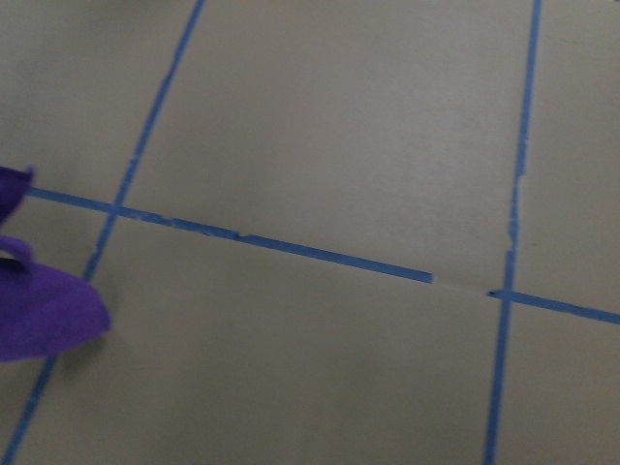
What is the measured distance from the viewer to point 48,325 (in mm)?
383

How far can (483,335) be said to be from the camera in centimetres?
41.5

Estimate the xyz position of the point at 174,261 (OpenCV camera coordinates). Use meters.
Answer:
(-0.133, 0.029, 0.436)

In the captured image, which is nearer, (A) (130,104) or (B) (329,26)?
(A) (130,104)

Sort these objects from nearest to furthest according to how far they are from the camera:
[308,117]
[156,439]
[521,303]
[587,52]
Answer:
[156,439] → [521,303] → [308,117] → [587,52]

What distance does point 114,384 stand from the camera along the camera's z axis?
1.304ft

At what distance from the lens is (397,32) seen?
20.97 inches

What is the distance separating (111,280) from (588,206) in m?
0.482

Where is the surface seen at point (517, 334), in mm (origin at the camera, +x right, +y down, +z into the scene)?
(192, 96, 415)

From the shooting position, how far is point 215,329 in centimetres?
41.5

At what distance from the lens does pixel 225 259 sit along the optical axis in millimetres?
437

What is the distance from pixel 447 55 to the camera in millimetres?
522

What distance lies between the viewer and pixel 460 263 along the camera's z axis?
0.438m

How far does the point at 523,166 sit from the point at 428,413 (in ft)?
0.891

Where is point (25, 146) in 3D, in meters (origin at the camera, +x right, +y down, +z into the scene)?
(-0.305, -0.090, 0.477)

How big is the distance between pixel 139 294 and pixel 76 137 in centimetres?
19.3

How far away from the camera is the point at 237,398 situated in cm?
39.5

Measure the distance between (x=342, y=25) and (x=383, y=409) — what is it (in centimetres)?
42.7

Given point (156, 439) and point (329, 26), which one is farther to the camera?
point (329, 26)

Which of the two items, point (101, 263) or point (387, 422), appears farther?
point (101, 263)

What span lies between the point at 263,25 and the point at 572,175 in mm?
386

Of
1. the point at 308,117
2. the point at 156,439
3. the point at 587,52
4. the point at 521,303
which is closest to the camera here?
the point at 156,439

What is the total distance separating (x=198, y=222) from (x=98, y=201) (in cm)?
10.6
